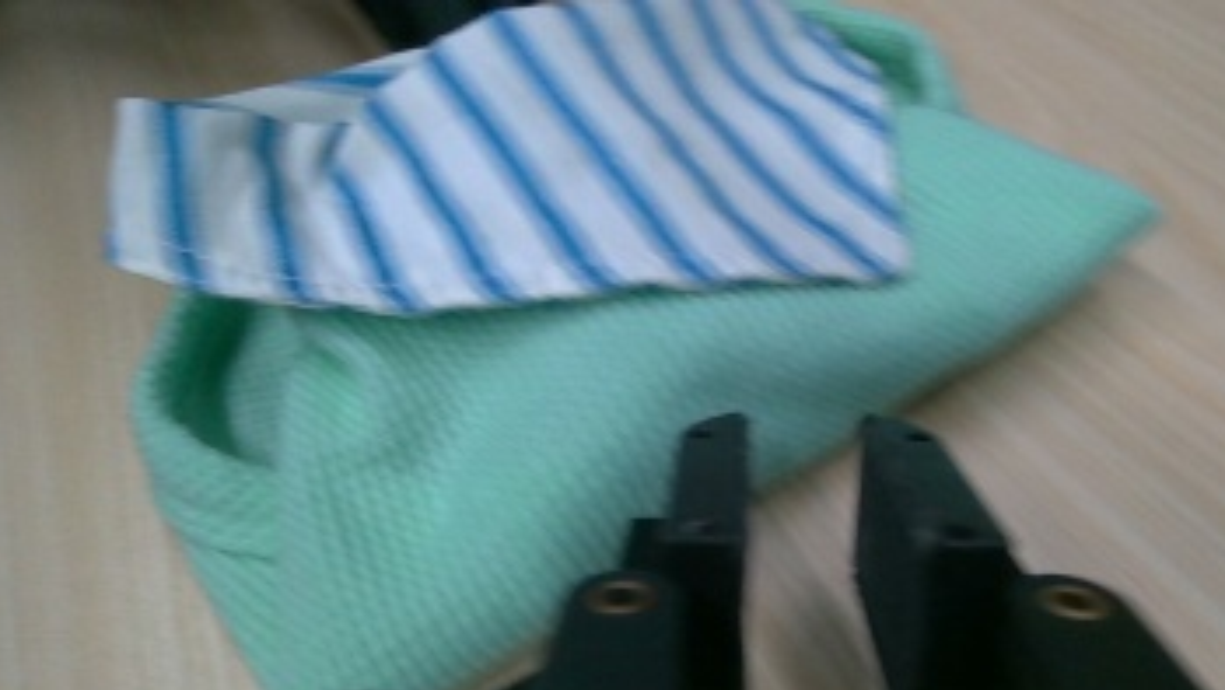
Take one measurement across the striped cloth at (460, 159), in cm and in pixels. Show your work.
True size ~ 13.3 cm
Opposite edges: (112, 183), (891, 130)
Apparent size = sqrt((891 - 112)**2 + (183 - 130)**2) = 781 px
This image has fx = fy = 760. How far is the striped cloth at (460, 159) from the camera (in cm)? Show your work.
Distance from the camera = focal length * true size / apparent size = 760 * 13.3 / 781 = 12.9 cm
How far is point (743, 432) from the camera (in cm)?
9.4
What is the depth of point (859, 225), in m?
0.135
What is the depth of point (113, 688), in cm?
12.5
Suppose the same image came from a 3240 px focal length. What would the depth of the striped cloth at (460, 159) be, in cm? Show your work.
Distance from the camera = focal length * true size / apparent size = 3240 * 13.3 / 781 = 55.2 cm
